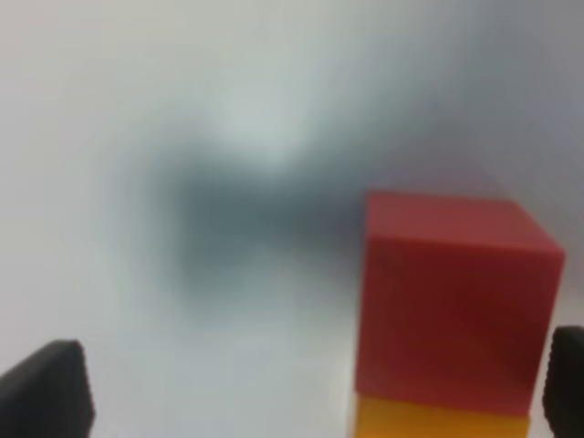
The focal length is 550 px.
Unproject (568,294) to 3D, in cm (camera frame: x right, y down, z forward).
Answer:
(7.9, 2.0, 15.7)

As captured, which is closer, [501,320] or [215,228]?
[501,320]

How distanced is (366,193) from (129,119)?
7.2 centimetres

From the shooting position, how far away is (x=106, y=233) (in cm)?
17.1

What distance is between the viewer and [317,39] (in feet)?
0.475

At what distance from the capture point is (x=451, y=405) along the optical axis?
0.418ft

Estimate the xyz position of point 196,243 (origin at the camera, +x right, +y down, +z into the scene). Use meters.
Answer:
(-0.029, 0.006, 0.168)

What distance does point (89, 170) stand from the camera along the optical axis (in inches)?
6.53

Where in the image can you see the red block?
(451, 292)

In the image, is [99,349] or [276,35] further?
[99,349]

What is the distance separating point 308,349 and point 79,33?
115mm

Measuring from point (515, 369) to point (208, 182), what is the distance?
0.095 m

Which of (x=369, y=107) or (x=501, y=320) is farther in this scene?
(x=369, y=107)

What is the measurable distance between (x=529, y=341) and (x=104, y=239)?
0.122 meters

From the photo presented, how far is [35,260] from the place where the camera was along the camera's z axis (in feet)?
0.575

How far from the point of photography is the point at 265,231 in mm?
164

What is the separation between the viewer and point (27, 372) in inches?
3.95

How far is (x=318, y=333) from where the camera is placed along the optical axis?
17.0 cm

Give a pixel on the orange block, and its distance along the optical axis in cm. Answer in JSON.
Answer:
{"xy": [438, 422], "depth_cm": 12.9}
